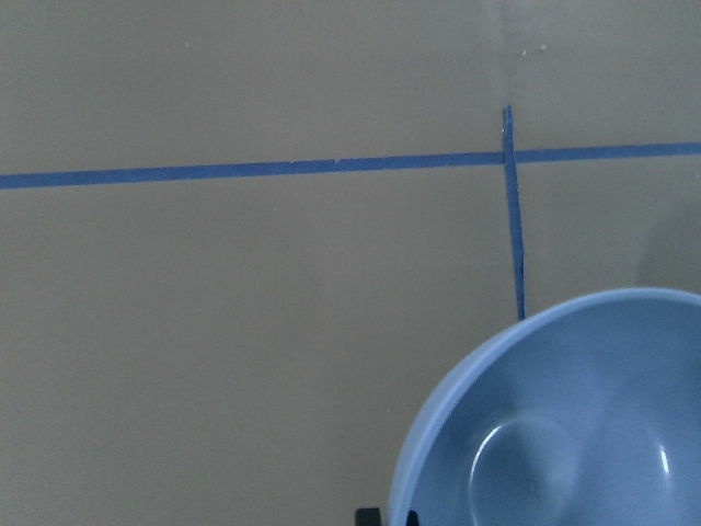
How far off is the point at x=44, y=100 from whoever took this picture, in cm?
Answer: I'd estimate 33.4 cm.
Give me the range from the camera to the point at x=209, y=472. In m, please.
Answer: It's about 0.332 m away.
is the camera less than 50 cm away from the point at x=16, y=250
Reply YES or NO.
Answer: YES
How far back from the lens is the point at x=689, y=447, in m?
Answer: It's 0.193 m away.
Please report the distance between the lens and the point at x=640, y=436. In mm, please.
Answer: Around 198 mm.
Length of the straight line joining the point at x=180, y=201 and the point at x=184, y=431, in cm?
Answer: The distance is about 15.1 cm.
